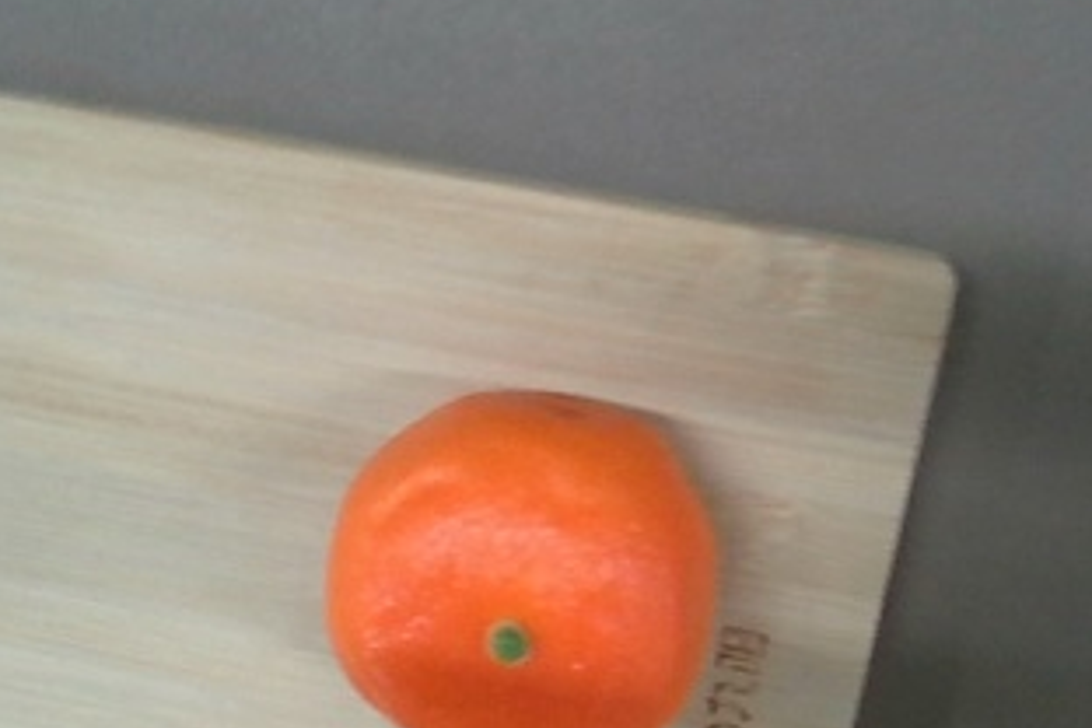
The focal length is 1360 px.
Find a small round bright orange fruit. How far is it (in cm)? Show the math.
Pixel: (516, 582)
Endpoints: (327, 589), (719, 589)
Span in pixels = 719 - 327 = 392 px
Physical span: about 7.4 cm
Distance = focal length * physical span / span in pixels = 1360 * 7.4 / 392 = 25.7 cm
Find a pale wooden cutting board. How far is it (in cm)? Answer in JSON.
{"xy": [131, 607], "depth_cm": 31.0}
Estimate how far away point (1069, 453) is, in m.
0.291
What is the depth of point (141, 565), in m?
0.307
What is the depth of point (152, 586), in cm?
30.8
